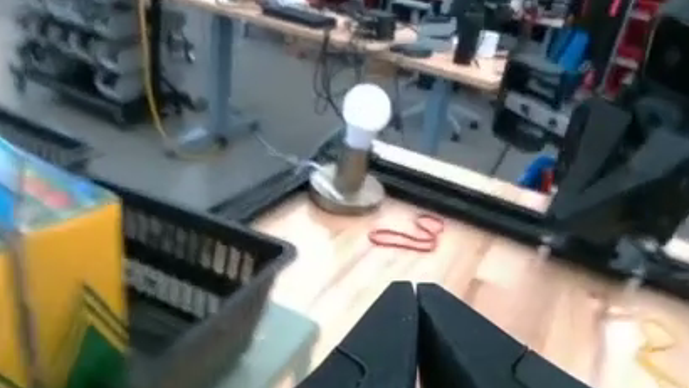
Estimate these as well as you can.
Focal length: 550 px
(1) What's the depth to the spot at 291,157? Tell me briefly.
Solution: 294.4 centimetres, roughly.
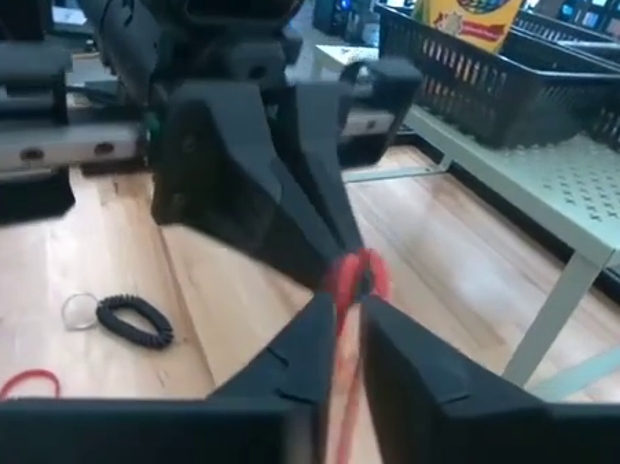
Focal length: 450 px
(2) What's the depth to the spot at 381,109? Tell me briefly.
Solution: 20.5 centimetres, roughly.
